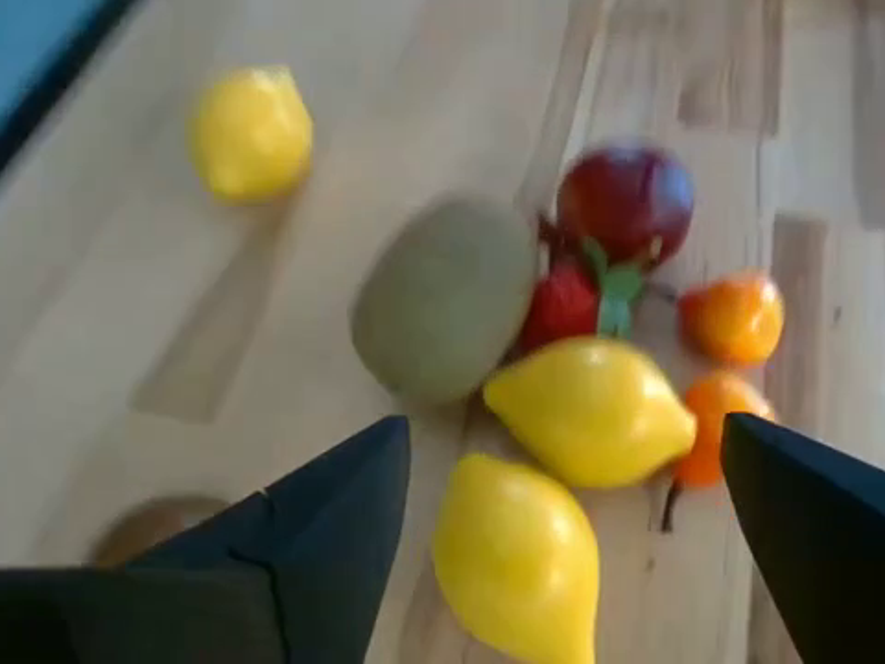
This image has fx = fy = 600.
The distance from the fingertips to the greenish-brown kiwi seen at 445,299 is 78 mm.
With the gripper as reference, the dark red fruit seen at 627,196 sits to the right.
Moving straight along its axis, the tool tip reaches the level of the dark red fruit seen at 627,196 after 97 mm.
Pointing the TCP at the dark red fruit seen at 627,196 means moving it in the image up.
